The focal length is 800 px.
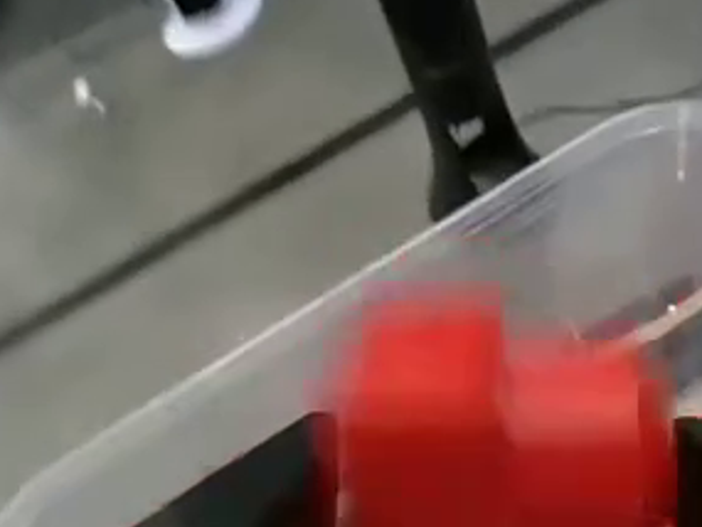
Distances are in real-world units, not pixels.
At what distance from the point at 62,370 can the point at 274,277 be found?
484 mm

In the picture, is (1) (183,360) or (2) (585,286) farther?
(1) (183,360)

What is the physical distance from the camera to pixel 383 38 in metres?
1.96

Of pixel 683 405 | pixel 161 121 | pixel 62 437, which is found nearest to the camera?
pixel 683 405

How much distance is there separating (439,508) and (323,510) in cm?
1.4

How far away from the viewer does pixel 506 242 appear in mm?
231

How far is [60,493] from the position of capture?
8.79 inches

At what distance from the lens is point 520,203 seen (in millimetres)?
225

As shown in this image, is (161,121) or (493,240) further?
(161,121)

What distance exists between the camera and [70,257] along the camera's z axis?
188.6cm

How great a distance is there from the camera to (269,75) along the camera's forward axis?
2.04 m

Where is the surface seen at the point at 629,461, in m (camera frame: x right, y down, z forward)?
(0.032, 0.023, 0.088)

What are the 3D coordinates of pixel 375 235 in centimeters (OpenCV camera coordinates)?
(5.1, -5.4, 158.9)

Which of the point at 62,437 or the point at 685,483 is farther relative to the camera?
the point at 62,437

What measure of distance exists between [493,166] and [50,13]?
1764 millimetres

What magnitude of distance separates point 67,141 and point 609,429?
7.362 ft

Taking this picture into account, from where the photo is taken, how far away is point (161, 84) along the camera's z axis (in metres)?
2.17

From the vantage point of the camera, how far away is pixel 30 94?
2.39 meters

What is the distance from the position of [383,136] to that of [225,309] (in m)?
0.51

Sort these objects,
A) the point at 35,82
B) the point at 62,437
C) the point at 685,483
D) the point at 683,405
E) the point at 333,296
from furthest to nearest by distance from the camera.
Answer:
the point at 35,82
the point at 62,437
the point at 683,405
the point at 333,296
the point at 685,483

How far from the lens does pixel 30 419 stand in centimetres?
162.1

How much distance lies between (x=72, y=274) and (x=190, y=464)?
1711 mm

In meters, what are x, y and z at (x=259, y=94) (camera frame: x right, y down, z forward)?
(-0.218, -0.409, 2.002)
